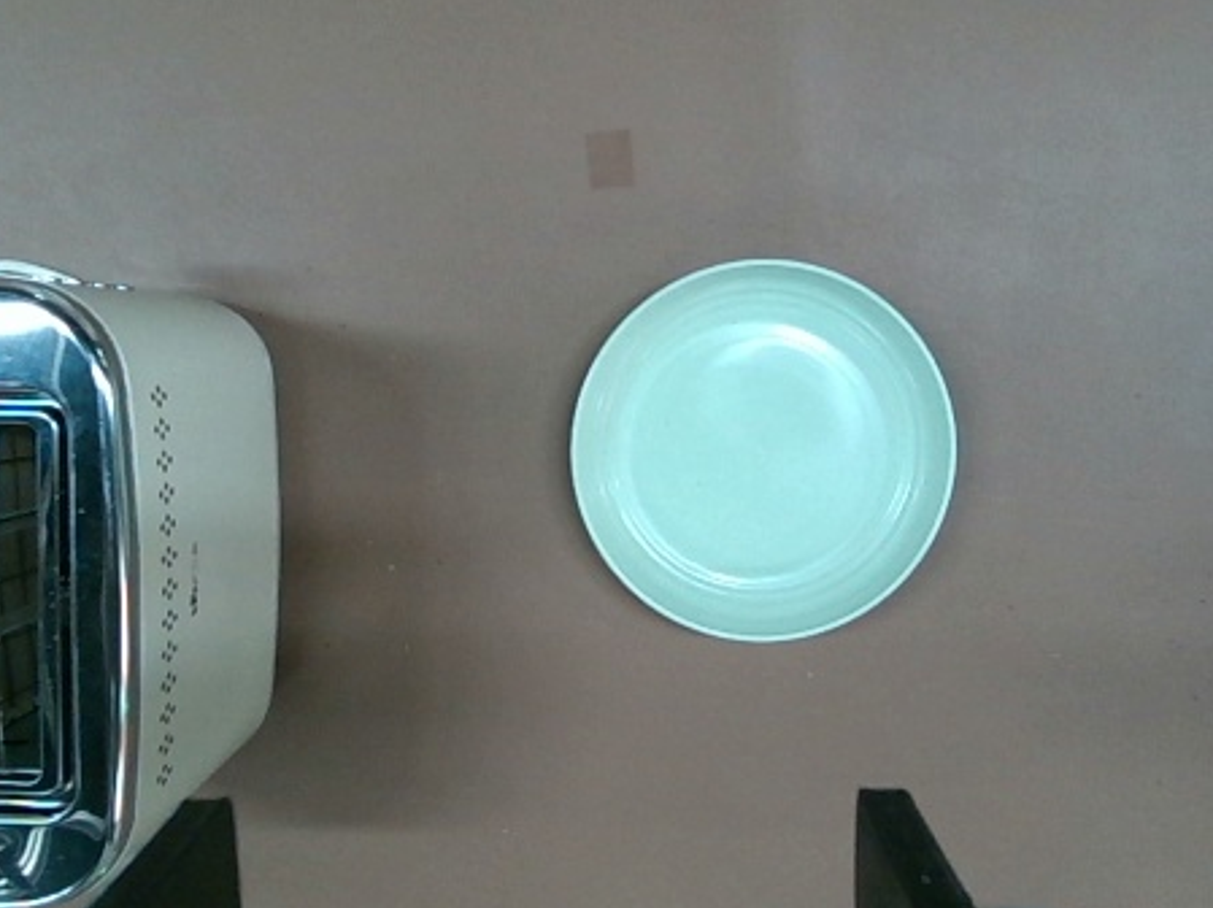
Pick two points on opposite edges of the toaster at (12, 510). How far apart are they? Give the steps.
Physical size: about 24.8 cm
Edges: (12, 263), (12, 906)
Size in pixels = 906 - 263 = 643 px
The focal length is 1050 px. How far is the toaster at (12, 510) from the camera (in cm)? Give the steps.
Distance = focal length * physical size / size in pixels = 1050 * 24.8 / 643 = 40.5 cm
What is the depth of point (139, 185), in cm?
56.2
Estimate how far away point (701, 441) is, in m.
0.56
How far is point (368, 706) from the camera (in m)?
0.58
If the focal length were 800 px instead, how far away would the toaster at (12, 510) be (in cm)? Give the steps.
Distance = focal length * physical size / size in pixels = 800 * 24.8 / 643 = 30.9 cm
